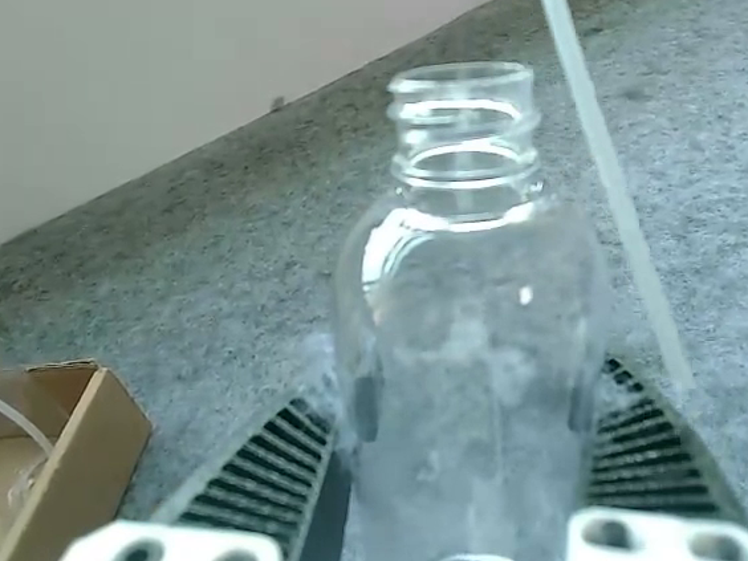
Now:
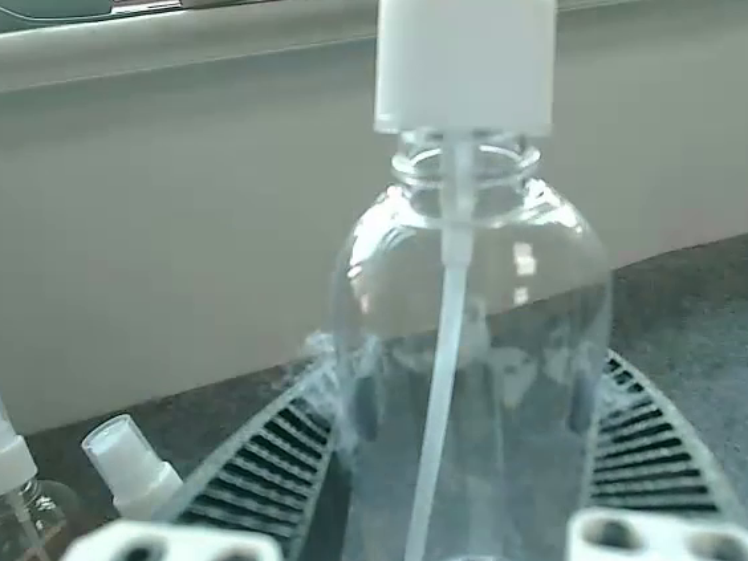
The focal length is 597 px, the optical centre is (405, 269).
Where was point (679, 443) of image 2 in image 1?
on the gripper
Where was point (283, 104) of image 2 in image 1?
out of view
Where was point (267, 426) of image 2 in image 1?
on the gripper
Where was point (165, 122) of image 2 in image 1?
out of view
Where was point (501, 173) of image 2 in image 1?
moved
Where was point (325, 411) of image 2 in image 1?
moved
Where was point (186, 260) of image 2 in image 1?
out of view
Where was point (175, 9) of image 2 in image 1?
out of view
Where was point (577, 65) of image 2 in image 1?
out of view
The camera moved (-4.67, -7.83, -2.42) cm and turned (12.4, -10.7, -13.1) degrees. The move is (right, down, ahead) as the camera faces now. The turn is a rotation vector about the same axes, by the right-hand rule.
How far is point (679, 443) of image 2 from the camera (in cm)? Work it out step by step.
In image 1: it moves with the camera, so can't triangulate
Depth ≈ 9.5 cm
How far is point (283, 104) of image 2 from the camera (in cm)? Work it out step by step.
In image 1: out of view, so can't triangulate
Depth ≈ 40.4 cm
